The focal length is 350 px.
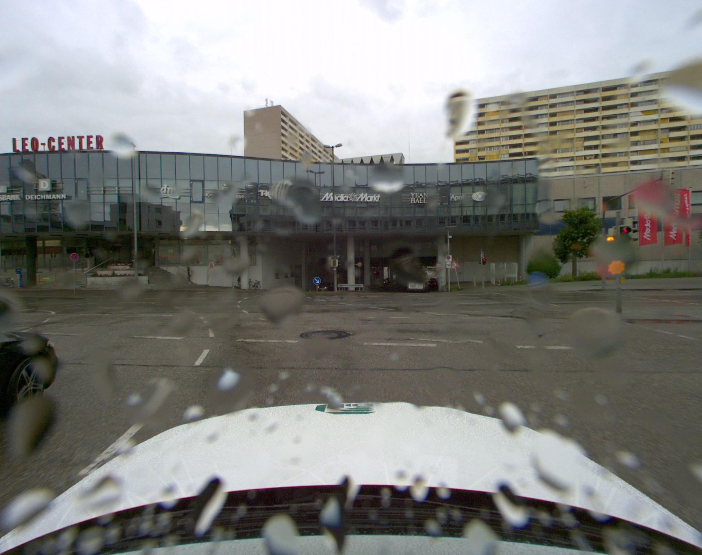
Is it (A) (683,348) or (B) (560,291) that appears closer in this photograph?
(A) (683,348)

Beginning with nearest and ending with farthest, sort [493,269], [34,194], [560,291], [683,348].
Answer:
[683,348], [560,291], [34,194], [493,269]

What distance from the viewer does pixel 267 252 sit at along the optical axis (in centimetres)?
3949

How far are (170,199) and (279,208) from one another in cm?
966

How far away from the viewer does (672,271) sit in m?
30.9

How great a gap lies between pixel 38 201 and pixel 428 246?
3810cm

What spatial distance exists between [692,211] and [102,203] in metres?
57.3

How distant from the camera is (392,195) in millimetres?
36124

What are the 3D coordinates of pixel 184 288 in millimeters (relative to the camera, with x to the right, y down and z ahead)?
(-15733, 990, 33036)

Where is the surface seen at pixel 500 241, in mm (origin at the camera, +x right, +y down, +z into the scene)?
(17647, -4290, 42692)

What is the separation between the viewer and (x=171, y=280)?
34.5 m

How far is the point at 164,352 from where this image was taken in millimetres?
6807

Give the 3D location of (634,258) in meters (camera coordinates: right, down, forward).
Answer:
(30.43, -2.02, 39.23)

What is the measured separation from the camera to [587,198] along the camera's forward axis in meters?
40.2

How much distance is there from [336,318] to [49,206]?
2692 cm

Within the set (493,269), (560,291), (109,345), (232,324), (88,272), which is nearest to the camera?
(109,345)

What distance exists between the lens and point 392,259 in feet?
186

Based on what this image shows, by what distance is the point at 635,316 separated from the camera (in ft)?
34.5

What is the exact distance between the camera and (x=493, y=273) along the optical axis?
3992 cm

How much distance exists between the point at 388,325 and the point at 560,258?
1530 inches

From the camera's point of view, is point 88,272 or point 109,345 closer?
point 109,345

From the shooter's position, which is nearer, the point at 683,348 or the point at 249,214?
the point at 683,348

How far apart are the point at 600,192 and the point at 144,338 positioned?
1823 inches
